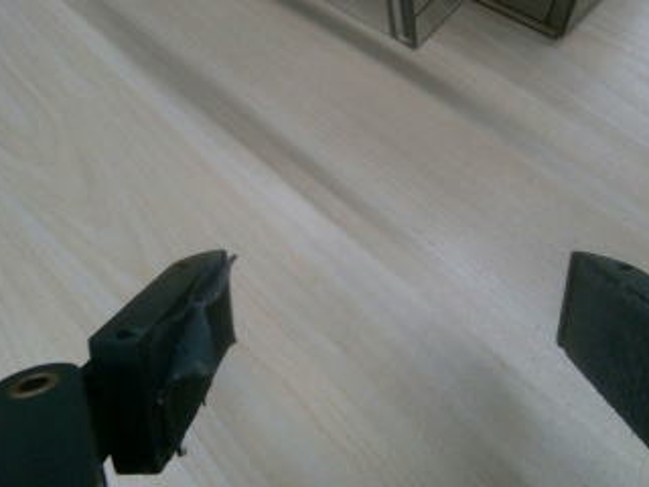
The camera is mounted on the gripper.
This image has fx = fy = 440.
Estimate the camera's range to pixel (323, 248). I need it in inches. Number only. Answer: 6.3
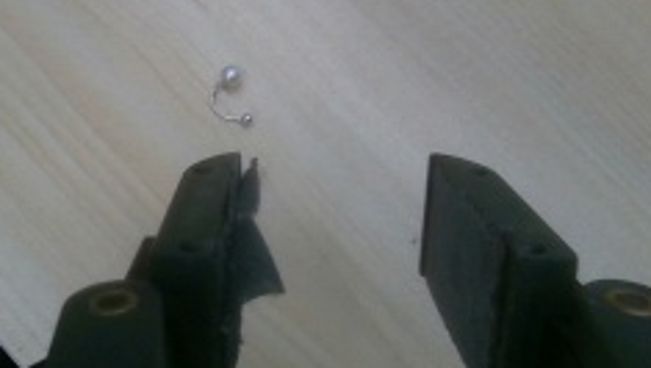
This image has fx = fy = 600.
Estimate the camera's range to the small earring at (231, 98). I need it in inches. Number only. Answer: 6.2
